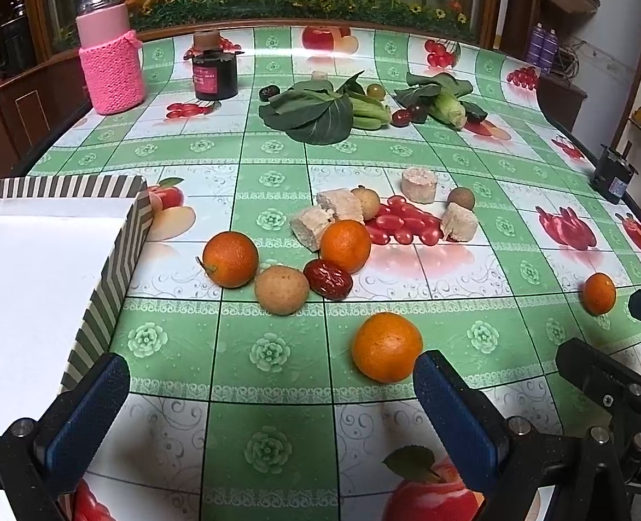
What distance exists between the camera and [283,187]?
0.845 feet

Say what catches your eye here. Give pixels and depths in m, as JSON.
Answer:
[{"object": "striped box", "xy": [107, 302], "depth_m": 0.147}, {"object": "tan round fruit", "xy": [282, 290], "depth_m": 0.167}, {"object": "red date", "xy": [330, 279], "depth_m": 0.181}]

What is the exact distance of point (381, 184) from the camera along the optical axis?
27.3cm

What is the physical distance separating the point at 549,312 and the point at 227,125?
1.122 feet

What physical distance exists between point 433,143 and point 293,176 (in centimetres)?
17.4

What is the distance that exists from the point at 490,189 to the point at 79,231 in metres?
0.36

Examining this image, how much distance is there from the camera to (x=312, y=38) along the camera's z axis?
1.491 feet

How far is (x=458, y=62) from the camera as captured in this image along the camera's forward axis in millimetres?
485

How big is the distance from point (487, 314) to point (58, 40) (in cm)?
151.8

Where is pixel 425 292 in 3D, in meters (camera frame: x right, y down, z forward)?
(0.065, 0.020, 0.202)

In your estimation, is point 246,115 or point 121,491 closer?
point 121,491

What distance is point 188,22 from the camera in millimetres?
910

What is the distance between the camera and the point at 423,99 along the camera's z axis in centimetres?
36.8

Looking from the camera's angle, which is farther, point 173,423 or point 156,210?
point 156,210

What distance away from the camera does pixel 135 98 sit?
352mm

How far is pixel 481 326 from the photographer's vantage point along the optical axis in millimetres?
188

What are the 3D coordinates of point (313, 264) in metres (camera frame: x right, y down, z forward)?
(-0.004, 0.002, 0.186)

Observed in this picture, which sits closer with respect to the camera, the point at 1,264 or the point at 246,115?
the point at 1,264
